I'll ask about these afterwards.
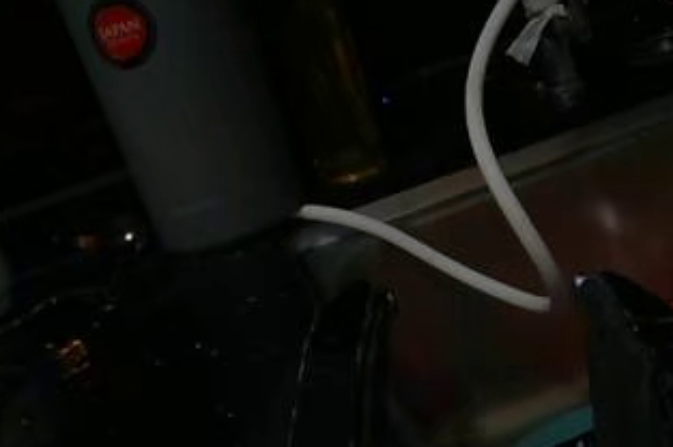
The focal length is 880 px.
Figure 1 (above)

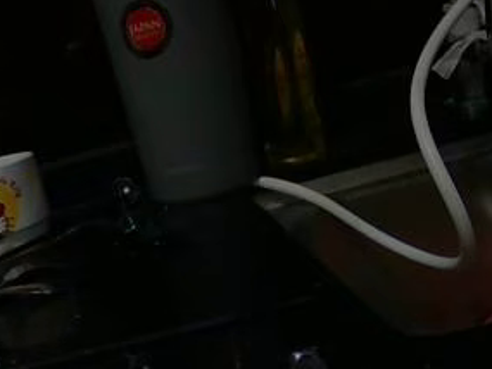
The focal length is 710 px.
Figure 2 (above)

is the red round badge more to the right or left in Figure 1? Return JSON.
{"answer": "left"}
